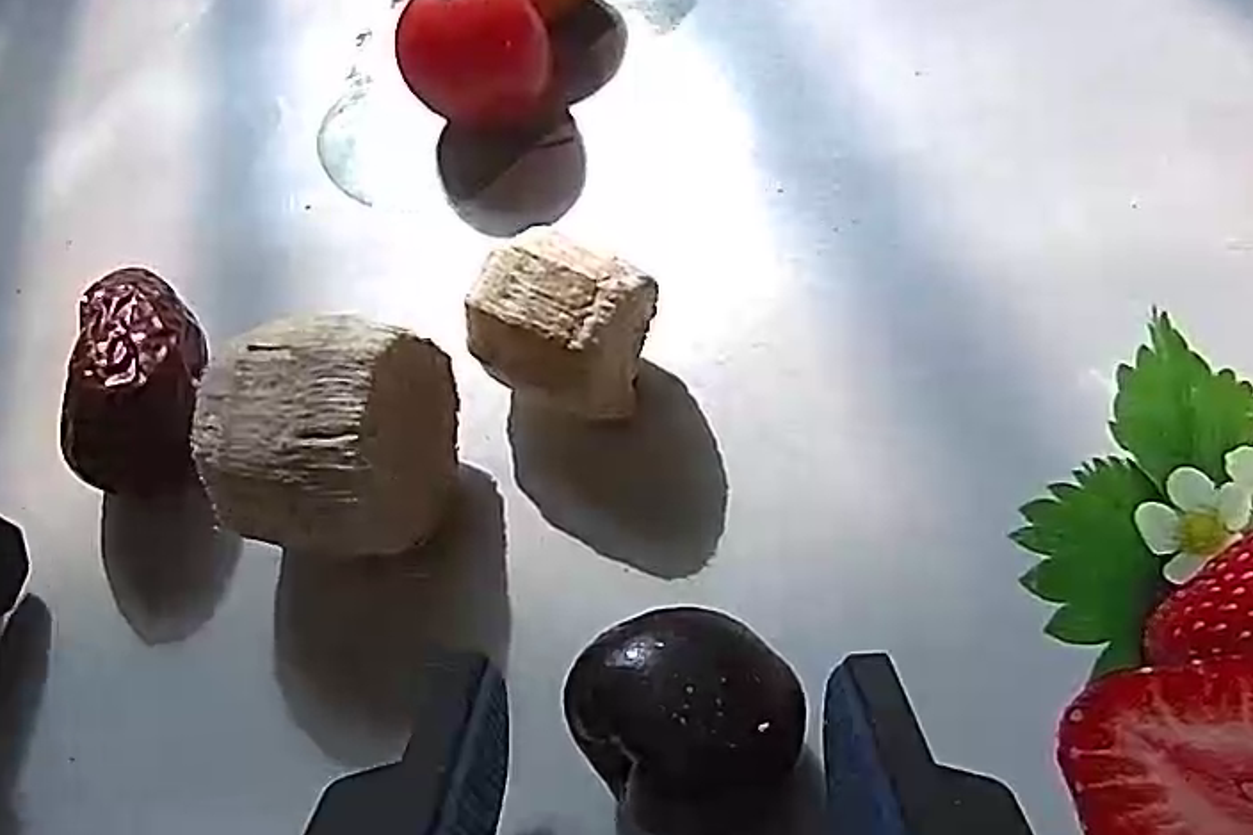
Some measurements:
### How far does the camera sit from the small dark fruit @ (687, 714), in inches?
4.4 inches.

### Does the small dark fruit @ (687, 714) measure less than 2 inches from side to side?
Yes.

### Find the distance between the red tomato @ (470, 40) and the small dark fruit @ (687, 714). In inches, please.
5.1 inches.

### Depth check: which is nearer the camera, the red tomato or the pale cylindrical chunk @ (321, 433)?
The pale cylindrical chunk.

